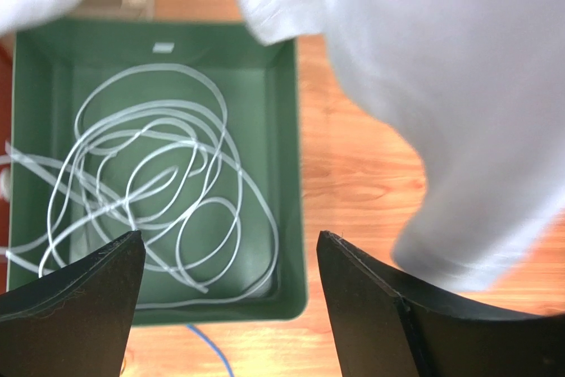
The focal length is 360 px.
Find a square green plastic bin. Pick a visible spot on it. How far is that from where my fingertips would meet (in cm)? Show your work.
Where the fingertips would meet: at (230, 242), depth ≈ 14.9 cm
Square green plastic bin: at (261, 126), depth ≈ 29.9 cm
Forward = object depth − fingertip depth = 29.9 − 14.9 = 15.0 cm
Right of the fingertips ≈ 2.5 cm
Down from the fingertips ≈ -7.8 cm
Total distance = √(forward² + right² + down²) = √(15.0² + 2.5² + (-7.8)²) = 17.1 cm
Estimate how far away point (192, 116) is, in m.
0.294
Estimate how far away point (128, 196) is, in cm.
28.1
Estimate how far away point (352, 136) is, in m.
0.309
